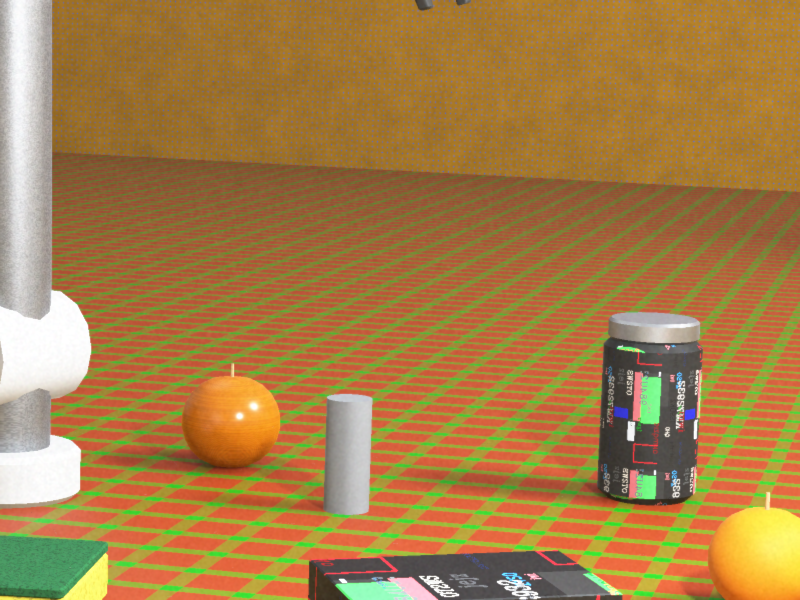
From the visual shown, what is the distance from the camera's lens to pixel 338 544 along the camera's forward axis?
5.059ft

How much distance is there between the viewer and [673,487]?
168.8 centimetres

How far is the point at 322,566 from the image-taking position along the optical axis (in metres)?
1.32

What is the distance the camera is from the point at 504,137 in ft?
15.12

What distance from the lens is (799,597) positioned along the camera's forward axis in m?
1.39

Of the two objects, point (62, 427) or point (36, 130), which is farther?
point (62, 427)

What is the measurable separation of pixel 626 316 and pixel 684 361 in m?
0.06

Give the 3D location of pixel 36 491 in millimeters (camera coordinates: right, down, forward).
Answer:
(-249, 131, 1615)

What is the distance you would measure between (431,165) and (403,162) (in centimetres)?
5.7

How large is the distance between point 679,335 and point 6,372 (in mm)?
473

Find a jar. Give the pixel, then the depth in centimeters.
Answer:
[650, 408], 167.7 centimeters

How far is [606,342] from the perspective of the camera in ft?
5.59

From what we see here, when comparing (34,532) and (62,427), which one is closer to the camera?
(34,532)

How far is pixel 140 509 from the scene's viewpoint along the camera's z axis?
5.326 ft

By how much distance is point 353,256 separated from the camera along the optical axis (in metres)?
3.17

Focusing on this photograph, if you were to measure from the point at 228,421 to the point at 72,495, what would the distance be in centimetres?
14.6

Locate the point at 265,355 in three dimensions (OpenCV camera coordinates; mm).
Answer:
(-132, 54, 2309)
